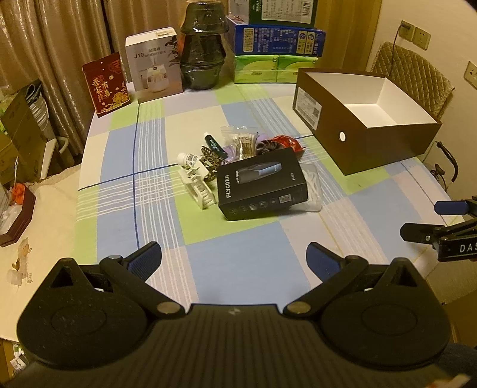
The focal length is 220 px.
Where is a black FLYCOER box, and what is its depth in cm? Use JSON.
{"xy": [262, 186], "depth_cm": 29.3}
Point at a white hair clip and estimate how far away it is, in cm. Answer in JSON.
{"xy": [200, 186], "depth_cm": 33.8}
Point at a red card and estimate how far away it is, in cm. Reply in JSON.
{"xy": [106, 84], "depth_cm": 44.0}
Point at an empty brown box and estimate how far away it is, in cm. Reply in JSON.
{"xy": [367, 146], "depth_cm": 33.0}
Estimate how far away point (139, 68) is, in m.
0.46
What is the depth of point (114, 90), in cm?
46.8
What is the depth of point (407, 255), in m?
0.28
